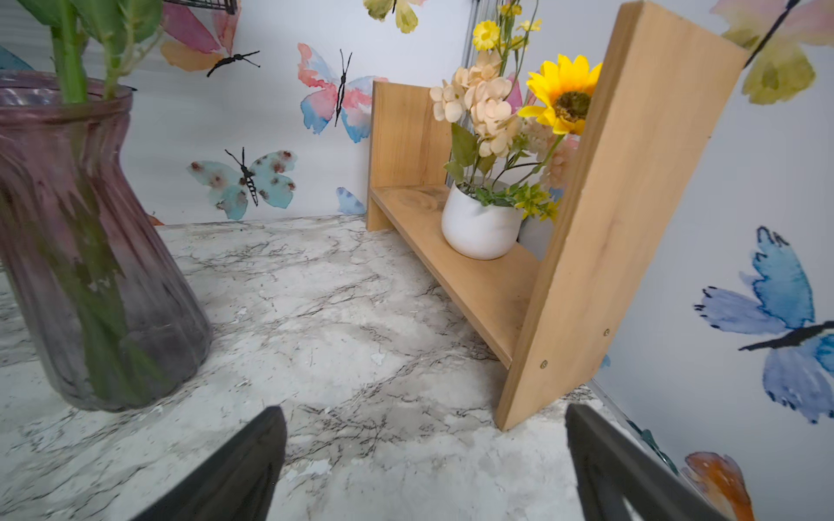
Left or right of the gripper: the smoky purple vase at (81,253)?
left
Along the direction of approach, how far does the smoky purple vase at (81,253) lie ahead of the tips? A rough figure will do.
9 cm
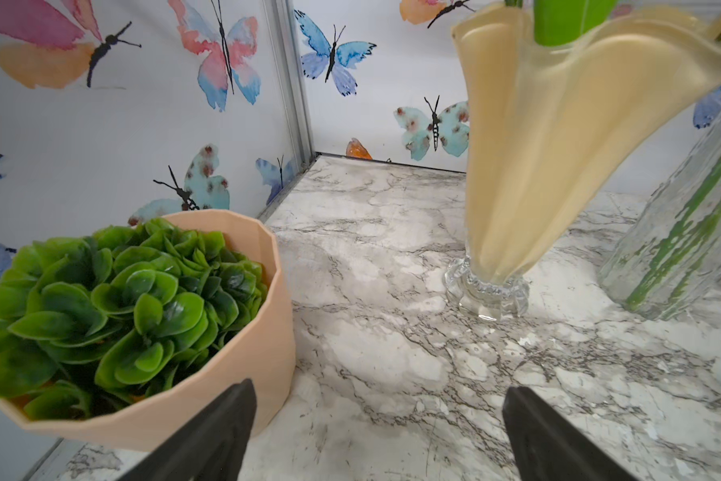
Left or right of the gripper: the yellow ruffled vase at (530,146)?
right
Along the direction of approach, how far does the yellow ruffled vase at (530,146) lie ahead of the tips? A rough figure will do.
10 cm
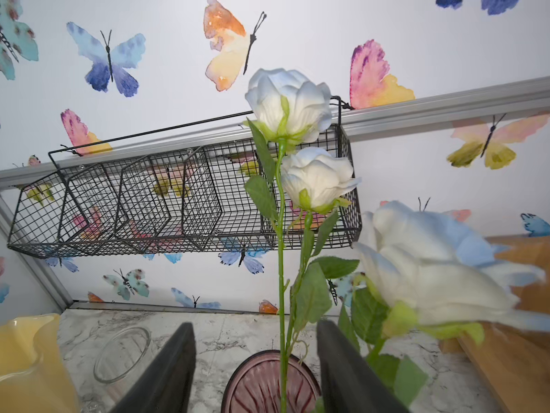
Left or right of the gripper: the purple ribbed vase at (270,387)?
right
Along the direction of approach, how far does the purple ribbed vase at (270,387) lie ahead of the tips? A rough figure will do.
8 cm
